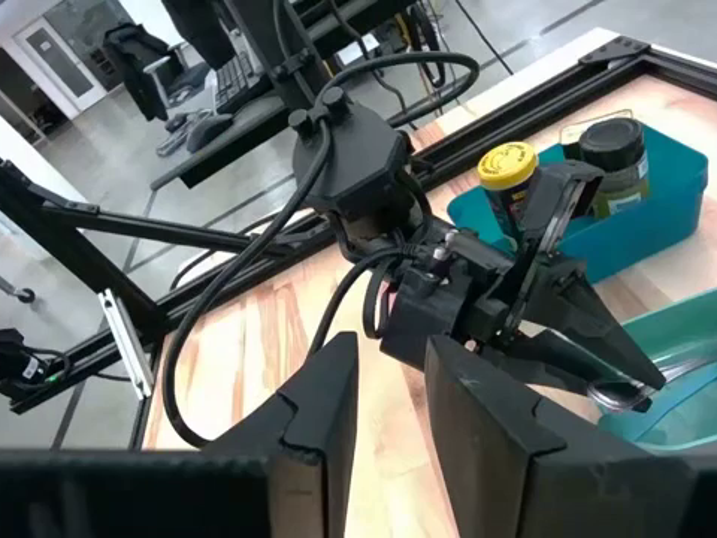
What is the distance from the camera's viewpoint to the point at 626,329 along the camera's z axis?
33.8cm

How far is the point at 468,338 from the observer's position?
29.0cm

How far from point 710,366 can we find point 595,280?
11.1cm

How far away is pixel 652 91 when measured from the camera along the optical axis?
561 millimetres

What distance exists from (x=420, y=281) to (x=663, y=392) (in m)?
0.210

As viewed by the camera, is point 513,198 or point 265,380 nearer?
point 513,198

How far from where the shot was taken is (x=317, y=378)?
0.080 metres

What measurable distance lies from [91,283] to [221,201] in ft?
8.390

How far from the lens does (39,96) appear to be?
4624 mm

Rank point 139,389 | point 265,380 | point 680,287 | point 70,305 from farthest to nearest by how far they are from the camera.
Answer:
point 70,305 > point 139,389 > point 265,380 > point 680,287

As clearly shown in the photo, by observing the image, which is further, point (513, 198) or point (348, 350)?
point (513, 198)

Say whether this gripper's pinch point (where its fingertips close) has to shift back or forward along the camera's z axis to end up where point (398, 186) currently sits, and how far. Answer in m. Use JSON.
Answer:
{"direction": "forward", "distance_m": 0.170}

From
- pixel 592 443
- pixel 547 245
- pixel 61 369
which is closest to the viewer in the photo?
pixel 592 443

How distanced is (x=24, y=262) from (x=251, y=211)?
2.591 m

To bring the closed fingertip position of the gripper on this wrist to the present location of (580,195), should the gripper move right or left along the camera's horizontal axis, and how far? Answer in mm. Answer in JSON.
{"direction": "right", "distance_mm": 108}

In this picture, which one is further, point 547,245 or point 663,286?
point 663,286

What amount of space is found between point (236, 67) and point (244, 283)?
786 millimetres

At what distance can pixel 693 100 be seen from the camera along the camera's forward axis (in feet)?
1.702

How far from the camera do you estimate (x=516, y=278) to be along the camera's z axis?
0.273m

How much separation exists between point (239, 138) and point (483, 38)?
7.956 feet

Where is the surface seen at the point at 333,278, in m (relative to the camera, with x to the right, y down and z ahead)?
(-0.031, 0.012, 0.600)

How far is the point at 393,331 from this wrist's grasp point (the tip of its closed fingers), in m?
0.144

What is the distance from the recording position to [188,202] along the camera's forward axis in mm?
3313

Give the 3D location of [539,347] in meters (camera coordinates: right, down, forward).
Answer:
(0.103, 0.045, 0.278)

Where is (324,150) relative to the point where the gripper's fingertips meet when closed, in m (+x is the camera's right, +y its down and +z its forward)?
(-0.027, -0.084, 0.155)

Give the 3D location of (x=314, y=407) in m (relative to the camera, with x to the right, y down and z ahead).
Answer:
(-0.006, 0.020, 0.070)

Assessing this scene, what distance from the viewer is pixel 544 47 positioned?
2.633 metres
